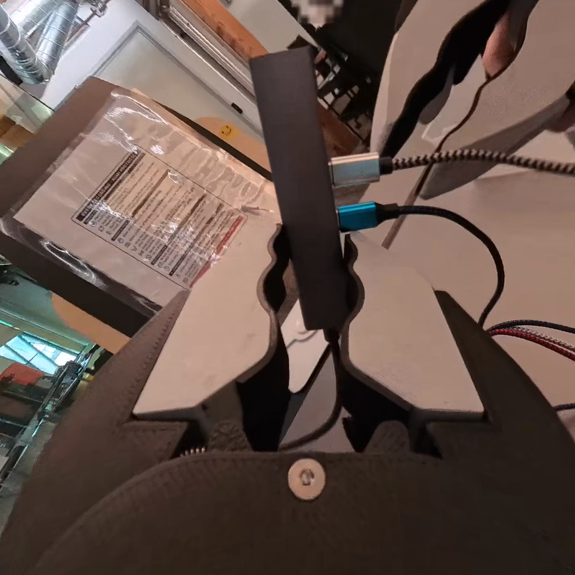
Prompt: Estimate the distance from the camera to the point at (76,55).
Response: 322.1 cm

Prompt: Estimate the distance from the camera to the point at (64,167).
Response: 42.5 cm

Prompt: Estimate the distance from the camera to the point at (160,161).
Response: 44.0 cm

Prompt: Estimate the distance from the camera to the point at (71,452).
Response: 6.4 cm

Prompt: Estimate the distance from the camera to the point at (249,20).
Response: 434.6 cm

Prompt: Estimate the distance from the camera to the point at (471,279).
Response: 34.3 cm

